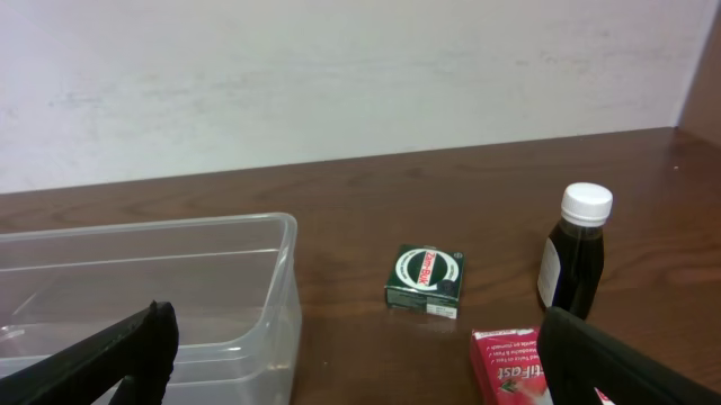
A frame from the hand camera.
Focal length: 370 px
Tell me whether the small green box located at <426, 275> needs to go down or up in the image to reach the white cap located at <587, 203>.
A: down
B: up
B
Which direction must the white cap located at <587, 203> be moved, horizontally, to be centred in the photograph?
A: left
B: right
A
Quick check: if the gripper pushes 400 mm straight ahead, do the fingertips stop short of the small green box located at <426, 275>?
A: Yes
B: No
B
From the camera's view, is the small green box located at <426, 275> to the right of my hand?
A: No
B: Yes
B
